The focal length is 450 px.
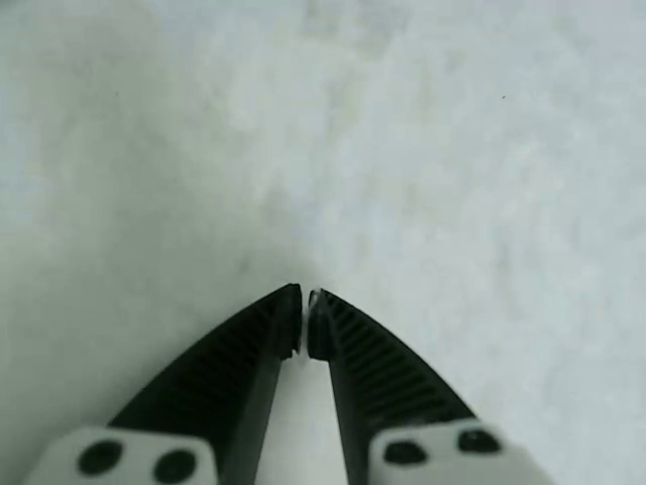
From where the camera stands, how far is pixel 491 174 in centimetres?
14.6

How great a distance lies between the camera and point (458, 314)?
14.0 cm

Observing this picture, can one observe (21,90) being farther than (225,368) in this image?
Yes

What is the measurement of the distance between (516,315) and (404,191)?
0.168 ft

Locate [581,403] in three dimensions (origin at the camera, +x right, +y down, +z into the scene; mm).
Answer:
(75, 48, 136)

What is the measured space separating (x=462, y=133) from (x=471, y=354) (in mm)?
70

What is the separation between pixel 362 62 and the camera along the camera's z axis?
0.15 meters

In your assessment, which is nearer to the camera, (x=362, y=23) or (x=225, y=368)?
(x=225, y=368)

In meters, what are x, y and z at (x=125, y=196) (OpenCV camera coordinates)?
(-0.065, -0.014, 0.143)

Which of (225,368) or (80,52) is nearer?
(225,368)

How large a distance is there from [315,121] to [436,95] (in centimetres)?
4.1

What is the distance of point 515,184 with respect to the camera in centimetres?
14.6

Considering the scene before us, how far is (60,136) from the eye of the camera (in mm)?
146

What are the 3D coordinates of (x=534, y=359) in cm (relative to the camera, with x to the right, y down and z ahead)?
(6.1, 3.5, 13.8)

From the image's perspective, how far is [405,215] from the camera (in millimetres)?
144

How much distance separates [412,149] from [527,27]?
0.190 feet

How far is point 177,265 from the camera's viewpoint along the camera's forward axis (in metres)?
0.14

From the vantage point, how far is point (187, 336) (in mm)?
138

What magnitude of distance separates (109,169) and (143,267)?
33 millimetres

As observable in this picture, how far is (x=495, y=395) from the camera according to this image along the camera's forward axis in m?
0.14

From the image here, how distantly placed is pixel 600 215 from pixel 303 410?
0.362ft
